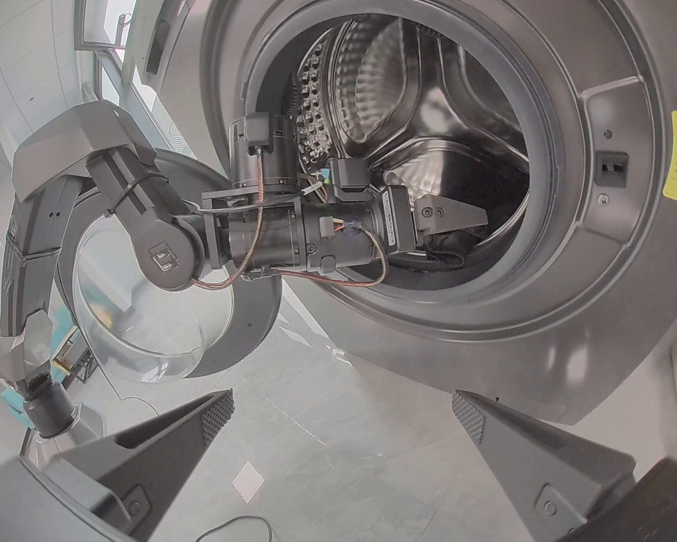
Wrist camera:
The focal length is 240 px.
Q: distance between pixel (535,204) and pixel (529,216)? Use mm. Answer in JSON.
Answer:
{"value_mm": 11}
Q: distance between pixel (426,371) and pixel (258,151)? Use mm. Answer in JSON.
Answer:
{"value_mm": 449}
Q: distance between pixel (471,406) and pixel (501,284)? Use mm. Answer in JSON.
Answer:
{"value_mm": 161}
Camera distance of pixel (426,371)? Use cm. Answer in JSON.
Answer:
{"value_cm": 42.2}
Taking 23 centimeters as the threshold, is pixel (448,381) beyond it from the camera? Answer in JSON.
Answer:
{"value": true}
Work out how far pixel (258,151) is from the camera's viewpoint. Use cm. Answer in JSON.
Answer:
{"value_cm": 16.3}
